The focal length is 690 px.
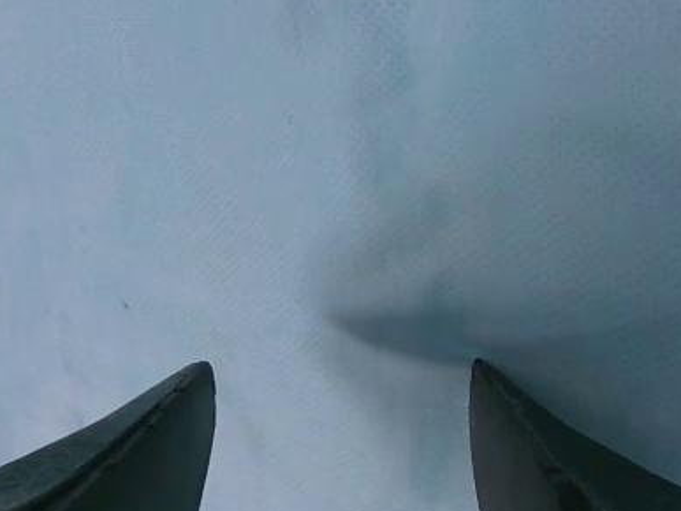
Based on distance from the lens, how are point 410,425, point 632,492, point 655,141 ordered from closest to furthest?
point 632,492 < point 655,141 < point 410,425

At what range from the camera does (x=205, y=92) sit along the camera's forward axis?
0.16m

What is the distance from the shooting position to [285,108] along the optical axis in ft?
0.49

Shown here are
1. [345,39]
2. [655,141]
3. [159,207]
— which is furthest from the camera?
[159,207]

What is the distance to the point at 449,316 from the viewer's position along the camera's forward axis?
0.15 meters

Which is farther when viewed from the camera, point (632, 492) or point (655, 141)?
point (655, 141)

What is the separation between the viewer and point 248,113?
0.16 metres

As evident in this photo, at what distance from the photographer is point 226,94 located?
6.19 inches

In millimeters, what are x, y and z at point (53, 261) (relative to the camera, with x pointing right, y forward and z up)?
(-89, 217, -2)

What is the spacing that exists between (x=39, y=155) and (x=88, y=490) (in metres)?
0.14

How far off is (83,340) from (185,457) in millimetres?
113

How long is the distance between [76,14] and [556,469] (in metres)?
0.15

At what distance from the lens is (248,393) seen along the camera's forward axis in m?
0.19

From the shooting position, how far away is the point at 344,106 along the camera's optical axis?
0.14 metres

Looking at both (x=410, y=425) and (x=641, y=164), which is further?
(x=410, y=425)

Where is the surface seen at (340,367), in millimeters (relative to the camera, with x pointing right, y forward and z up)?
(0, 168, -27)

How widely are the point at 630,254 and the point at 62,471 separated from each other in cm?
9.7

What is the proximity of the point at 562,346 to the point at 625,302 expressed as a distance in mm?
16

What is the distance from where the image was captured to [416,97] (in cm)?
13.3

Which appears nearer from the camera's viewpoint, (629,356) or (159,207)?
(629,356)

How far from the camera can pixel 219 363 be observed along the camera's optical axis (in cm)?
19.2

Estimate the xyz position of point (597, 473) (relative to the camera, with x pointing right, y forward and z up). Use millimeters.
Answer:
(32, 85, -27)

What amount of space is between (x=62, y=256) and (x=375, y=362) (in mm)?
109
